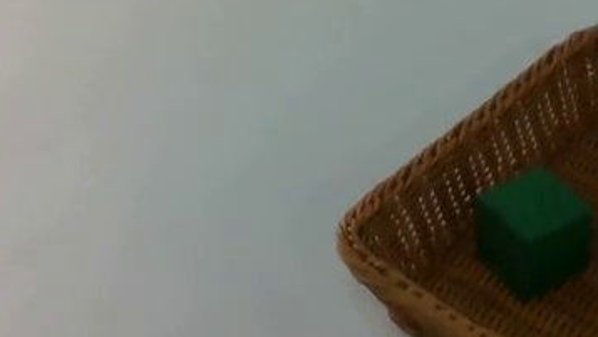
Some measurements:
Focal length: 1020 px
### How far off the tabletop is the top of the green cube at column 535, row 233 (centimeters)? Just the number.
6.3

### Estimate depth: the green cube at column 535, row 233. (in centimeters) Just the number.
56.7

